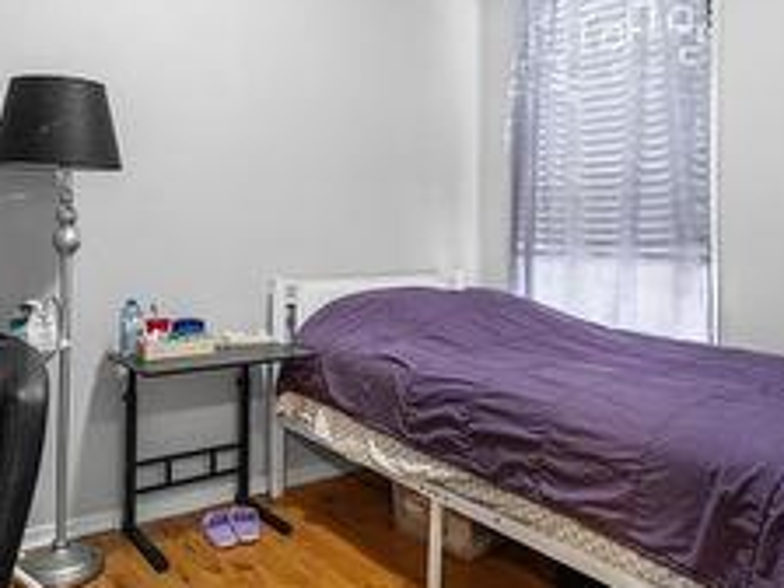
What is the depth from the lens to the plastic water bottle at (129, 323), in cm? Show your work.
Edges: (131, 297), (127, 356)
Actual span across the view ≈ 21.5 cm
Span in the image = √((131 - 127)² + (356 - 297)²) = 59 px
Focal length ≈ 730 px
Depth = focal length × actual span / span in the image = 730 × 21.5 / 59 = 266.0 cm
